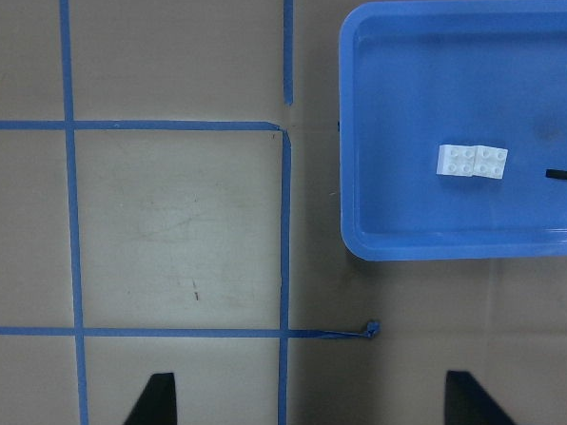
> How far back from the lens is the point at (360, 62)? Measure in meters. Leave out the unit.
0.478
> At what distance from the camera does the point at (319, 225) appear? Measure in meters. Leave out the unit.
0.501
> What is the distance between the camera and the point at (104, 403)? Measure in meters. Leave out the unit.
0.524
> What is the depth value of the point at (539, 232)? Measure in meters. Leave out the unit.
0.498
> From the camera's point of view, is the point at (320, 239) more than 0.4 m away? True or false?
True.
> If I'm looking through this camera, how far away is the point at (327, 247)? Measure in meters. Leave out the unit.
0.504
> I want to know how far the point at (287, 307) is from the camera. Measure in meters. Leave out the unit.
0.512
